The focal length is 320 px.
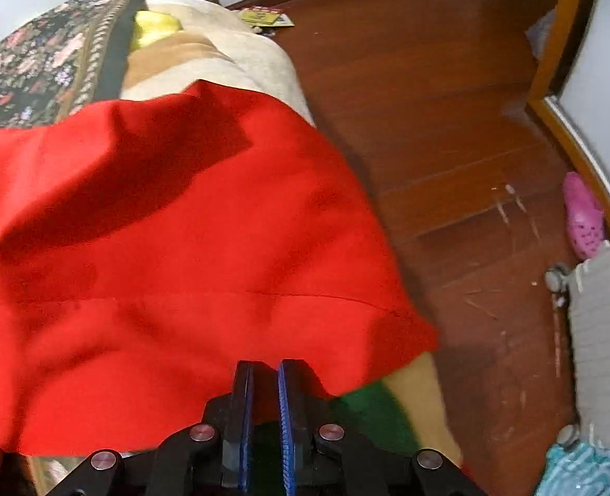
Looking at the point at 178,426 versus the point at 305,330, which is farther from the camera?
the point at 305,330

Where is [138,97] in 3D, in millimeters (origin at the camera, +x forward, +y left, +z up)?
(168, 101, 99)

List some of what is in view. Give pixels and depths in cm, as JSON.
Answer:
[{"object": "cream blanket", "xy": [210, 64], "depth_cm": 18.4}, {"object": "jacket", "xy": [158, 247], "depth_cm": 12.0}]

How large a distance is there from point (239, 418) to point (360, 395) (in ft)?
0.155

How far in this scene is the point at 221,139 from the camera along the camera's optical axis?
5.89 inches

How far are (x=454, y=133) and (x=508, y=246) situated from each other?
0.330 meters

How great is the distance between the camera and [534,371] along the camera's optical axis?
0.525 meters

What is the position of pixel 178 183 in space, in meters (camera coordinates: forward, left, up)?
(0.133, 0.055, 0.030)

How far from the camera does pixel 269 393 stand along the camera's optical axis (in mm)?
102

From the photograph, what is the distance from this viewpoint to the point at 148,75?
7.07 inches

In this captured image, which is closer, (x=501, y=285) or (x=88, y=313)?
(x=88, y=313)

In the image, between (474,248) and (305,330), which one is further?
(474,248)

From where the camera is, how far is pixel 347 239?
0.138 m

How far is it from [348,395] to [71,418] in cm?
10.5

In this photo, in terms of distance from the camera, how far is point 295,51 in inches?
39.03

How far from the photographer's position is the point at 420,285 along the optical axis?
0.639 meters

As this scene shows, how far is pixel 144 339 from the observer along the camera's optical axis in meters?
0.105

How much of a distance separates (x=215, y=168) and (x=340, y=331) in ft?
0.297
